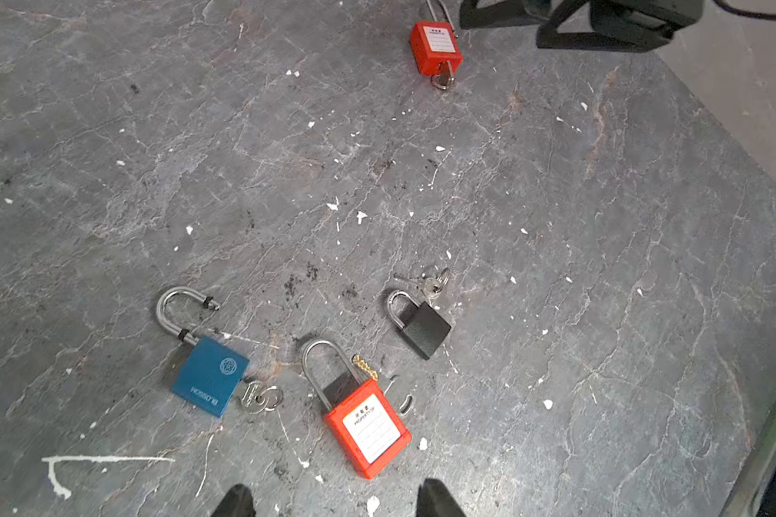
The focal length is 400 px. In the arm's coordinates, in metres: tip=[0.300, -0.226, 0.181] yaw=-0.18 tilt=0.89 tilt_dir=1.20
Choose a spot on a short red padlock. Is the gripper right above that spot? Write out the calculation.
Short red padlock: at (367, 434)
Where the gripper would land: (271, 484)
Offset right in the image ≈ 0.057 m
Offset up in the image ≈ 0.027 m
Image right, in the arm's axes = (cos(yaw), sin(yaw)) = (cos(-0.18), sin(-0.18)) = (0.984, -0.179)
Image up, in the arm's axes = (-sin(yaw), cos(yaw)) = (0.179, 0.984)
Move = offset right × image right + offset up × image up = 0.057 × (0.984, -0.179) + 0.027 × (0.179, 0.984) = (0.061, 0.016) m
Target = tip + move = (0.300, -0.226) + (0.061, 0.016) = (0.361, -0.210) m
Distance to move = √(0.061² + 0.016²) = 0.063 m
Lined up (within 0.02 m)? 0.063 ≥ 0.02, so no
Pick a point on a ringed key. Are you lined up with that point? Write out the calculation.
Ringed key: at (258, 398)
Where the gripper would land: (271, 484)
Offset right in the image ≈ -0.012 m
Offset up in the image ≈ 0.048 m
Image right, in the arm's axes = (cos(yaw), sin(yaw)) = (cos(-0.18), sin(-0.18)) = (0.984, -0.179)
Image up, in the arm's axes = (-sin(yaw), cos(yaw)) = (0.179, 0.984)
Move = offset right × image right + offset up × image up = -0.012 × (0.984, -0.179) + 0.048 × (0.179, 0.984) = (-0.003, 0.049) m
Target = tip + move = (0.300, -0.226) + (-0.003, 0.049) = (0.297, -0.177) m
Distance to move = √((-0.003)² + 0.049²) = 0.049 m
Lined up (within 0.02 m)? 0.049 ≥ 0.02, so no
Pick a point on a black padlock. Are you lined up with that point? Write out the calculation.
Black padlock: at (426, 328)
Where the gripper would land: (271, 484)
Offset right in the image ≈ 0.107 m
Offset up in the image ≈ 0.097 m
Image right, in the arm's axes = (cos(yaw), sin(yaw)) = (cos(-0.18), sin(-0.18)) = (0.984, -0.179)
Image up, in the arm's axes = (-sin(yaw), cos(yaw)) = (0.179, 0.984)
Move = offset right × image right + offset up × image up = 0.107 × (0.984, -0.179) + 0.097 × (0.179, 0.984) = (0.123, 0.076) m
Target = tip + move = (0.300, -0.226) + (0.123, 0.076) = (0.423, -0.150) m
Distance to move = √(0.123² + 0.076²) = 0.145 m
Lined up (within 0.02 m)? 0.145 ≥ 0.02, so no
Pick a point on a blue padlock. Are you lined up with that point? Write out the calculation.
Blue padlock: at (208, 378)
Where the gripper would land: (271, 484)
Offset right in the image ≈ -0.043 m
Offset up in the image ≈ 0.056 m
Image right, in the arm's axes = (cos(yaw), sin(yaw)) = (cos(-0.18), sin(-0.18)) = (0.984, -0.179)
Image up, in the arm's axes = (-sin(yaw), cos(yaw)) = (0.179, 0.984)
Move = offset right × image right + offset up × image up = -0.043 × (0.984, -0.179) + 0.056 × (0.179, 0.984) = (-0.032, 0.063) m
Target = tip + move = (0.300, -0.226) + (-0.032, 0.063) = (0.268, -0.163) m
Distance to move = √((-0.032)² + 0.063²) = 0.071 m
Lined up (within 0.02 m)? 0.071 ≥ 0.02, so no
